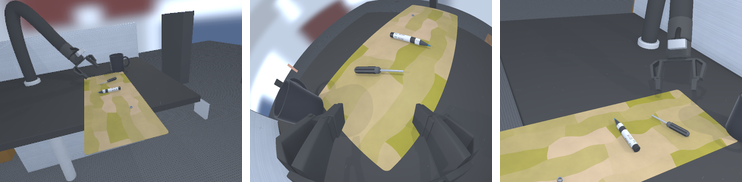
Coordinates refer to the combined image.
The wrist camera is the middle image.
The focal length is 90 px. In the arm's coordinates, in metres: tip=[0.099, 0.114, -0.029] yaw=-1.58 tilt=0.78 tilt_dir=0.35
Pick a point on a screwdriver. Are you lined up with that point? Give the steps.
Screwdriver: at (372, 70)
Where the gripper would land if it went straight down: (387, 119)
Offset right in the image ~ -0.022 m
Offset up in the image ~ 0.094 m
Image right, in the arm's axes = (cos(yaw), sin(yaw)) = (cos(-1.58), sin(-1.58)) = (-0.009, -1.000)
Image up, in the arm's axes = (-sin(yaw), cos(yaw)) = (1.000, -0.009)
Move = offset right * image right + offset up * image up = -0.022 * (-0.009, -1.000) + 0.094 * (1.000, -0.009) = (0.094, 0.021) m
New position = tip + move = (0.099, 0.114) + (0.094, 0.021) = (0.193, 0.135) m
Length of the move = sqrt(0.094**2 + 0.021**2) = 0.096 m
Lined up (within 0.02 m)? 0.096 >= 0.02, so no
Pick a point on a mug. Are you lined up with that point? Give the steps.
Mug: at (296, 102)
Where the gripper would land if it went straight down: (387, 119)
Offset right in the image ~ -0.148 m
Offset up in the image ~ 0.015 m
Image right, in the arm's axes = (cos(yaw), sin(yaw)) = (cos(-1.58), sin(-1.58)) = (-0.009, -1.000)
Image up, in the arm's axes = (-sin(yaw), cos(yaw)) = (1.000, -0.009)
Move = offset right * image right + offset up * image up = -0.148 * (-0.009, -1.000) + 0.015 * (1.000, -0.009) = (0.016, 0.148) m
New position = tip + move = (0.099, 0.114) + (0.016, 0.148) = (0.115, 0.262) m
Length of the move = sqrt(0.016**2 + 0.148**2) = 0.149 m
Lined up (within 0.02 m)? 0.149 >= 0.02, so no
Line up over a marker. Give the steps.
Marker: at (408, 39)
Where the gripper would land if it went straight down: (387, 119)
Offset right in the image ~ 0.068 m
Offset up in the image ~ 0.175 m
Image right, in the arm's axes = (cos(yaw), sin(yaw)) = (cos(-1.58), sin(-1.58)) = (-0.009, -1.000)
Image up, in the arm's axes = (-sin(yaw), cos(yaw)) = (1.000, -0.009)
Move = offset right * image right + offset up * image up = 0.068 * (-0.009, -1.000) + 0.175 * (1.000, -0.009) = (0.174, -0.070) m
New position = tip + move = (0.099, 0.114) + (0.174, -0.070) = (0.273, 0.044) m
Length of the move = sqrt(0.174**2 + (-0.070)**2) = 0.188 m
Lined up to begin with (within 0.02 m)? 0.188 >= 0.02, so no
